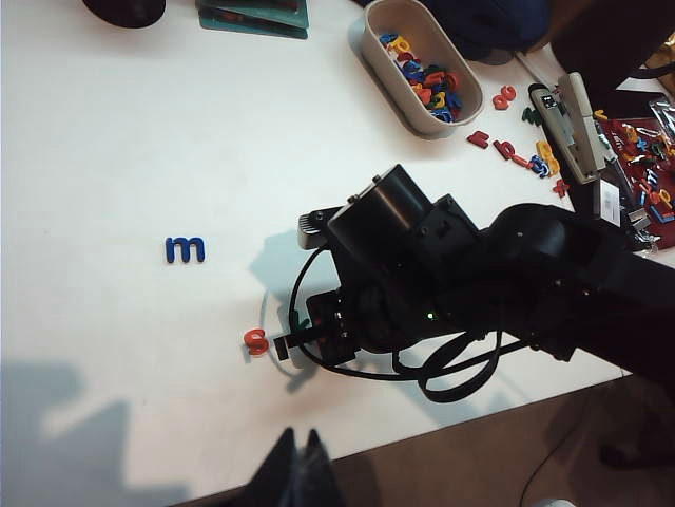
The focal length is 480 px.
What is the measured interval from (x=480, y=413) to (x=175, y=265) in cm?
35.1

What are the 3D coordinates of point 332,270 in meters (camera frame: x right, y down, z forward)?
(-0.015, 0.017, 0.505)

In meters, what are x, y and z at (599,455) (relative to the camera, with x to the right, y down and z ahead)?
(0.820, 0.650, 1.558)

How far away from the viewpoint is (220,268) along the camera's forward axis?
45.9 cm

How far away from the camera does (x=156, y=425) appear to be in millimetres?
395

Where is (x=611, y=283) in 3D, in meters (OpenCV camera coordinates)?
(0.122, 0.013, 0.222)

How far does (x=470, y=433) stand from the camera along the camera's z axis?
1.401 metres

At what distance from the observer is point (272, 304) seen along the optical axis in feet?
1.532

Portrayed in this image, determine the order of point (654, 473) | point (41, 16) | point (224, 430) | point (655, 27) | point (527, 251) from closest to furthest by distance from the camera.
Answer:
point (527, 251)
point (224, 430)
point (41, 16)
point (655, 27)
point (654, 473)

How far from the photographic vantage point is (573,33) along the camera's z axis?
0.779 m

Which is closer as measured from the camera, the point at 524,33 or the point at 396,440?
the point at 396,440

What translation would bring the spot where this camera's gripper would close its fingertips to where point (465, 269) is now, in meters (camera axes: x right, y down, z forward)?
(0.073, -0.030, 0.161)

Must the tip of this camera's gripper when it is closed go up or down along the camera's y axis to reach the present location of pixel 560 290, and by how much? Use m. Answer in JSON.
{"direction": "up", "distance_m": 0.021}

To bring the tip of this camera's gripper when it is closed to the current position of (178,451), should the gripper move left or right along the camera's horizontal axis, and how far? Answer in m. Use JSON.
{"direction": "left", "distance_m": 0.128}

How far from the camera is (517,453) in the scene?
4.721ft

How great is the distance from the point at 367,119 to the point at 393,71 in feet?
0.210

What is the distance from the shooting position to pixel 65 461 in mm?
363

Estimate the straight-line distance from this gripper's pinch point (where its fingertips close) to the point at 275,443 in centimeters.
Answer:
35.9

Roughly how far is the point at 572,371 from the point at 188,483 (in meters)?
0.453

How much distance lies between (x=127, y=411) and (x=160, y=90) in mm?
315

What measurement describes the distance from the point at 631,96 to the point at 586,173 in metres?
0.257

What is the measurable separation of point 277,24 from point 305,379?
0.422 m

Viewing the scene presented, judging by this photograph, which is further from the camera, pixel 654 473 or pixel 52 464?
pixel 654 473

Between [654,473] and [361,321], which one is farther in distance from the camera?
[654,473]

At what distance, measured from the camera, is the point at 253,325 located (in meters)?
0.453

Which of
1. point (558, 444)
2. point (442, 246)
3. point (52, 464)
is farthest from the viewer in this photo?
point (558, 444)

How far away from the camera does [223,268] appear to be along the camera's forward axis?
0.460 metres
